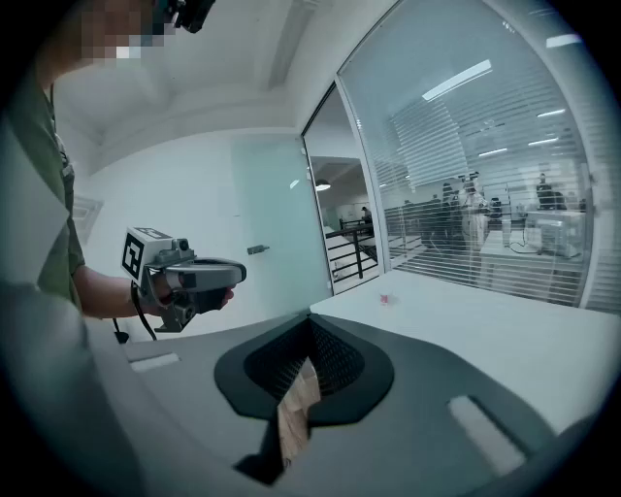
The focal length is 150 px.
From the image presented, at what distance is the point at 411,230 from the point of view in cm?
73.4

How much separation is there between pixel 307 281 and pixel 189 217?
150.4 cm

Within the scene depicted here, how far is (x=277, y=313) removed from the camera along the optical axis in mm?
1611

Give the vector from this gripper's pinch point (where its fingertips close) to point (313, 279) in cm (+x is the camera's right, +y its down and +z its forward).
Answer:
(3.4, 39.3, 169.6)

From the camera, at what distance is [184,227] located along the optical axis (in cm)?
122.0

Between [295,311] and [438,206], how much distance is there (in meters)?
1.731

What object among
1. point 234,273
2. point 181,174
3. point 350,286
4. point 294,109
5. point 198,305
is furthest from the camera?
point 350,286

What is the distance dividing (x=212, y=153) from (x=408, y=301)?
2.104 meters

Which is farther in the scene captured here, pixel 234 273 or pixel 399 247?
pixel 399 247

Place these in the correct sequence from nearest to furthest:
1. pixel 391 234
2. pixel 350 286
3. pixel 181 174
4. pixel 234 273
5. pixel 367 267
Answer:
1. pixel 234 273
2. pixel 391 234
3. pixel 181 174
4. pixel 350 286
5. pixel 367 267

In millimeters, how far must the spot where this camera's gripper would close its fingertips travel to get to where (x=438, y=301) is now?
646

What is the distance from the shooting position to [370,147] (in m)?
0.828

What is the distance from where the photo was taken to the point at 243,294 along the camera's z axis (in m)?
1.458

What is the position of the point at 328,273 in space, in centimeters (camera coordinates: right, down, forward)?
(21.9, 39.0, 188.7)

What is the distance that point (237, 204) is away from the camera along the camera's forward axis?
1.426 meters

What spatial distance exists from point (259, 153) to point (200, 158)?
679 mm

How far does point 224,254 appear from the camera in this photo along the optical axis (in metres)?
1.383

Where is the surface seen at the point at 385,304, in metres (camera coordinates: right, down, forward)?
(0.299, 0.246, 0.529)

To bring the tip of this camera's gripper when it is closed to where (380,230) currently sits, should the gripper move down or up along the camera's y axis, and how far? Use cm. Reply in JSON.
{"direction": "up", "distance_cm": 14.3}

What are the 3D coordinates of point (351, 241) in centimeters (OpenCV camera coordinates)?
(69.1, -4.2, 246.9)

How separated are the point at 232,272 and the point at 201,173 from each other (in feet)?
5.712

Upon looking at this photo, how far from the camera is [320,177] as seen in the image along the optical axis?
3589 mm

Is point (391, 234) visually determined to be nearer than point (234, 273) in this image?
No

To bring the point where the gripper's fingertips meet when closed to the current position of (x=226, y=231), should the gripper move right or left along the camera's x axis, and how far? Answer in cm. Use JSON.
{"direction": "left", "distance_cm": 87.9}

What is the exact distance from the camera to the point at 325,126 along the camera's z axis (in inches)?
68.61

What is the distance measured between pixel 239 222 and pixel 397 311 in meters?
1.528

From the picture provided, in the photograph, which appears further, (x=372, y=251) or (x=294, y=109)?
(x=372, y=251)
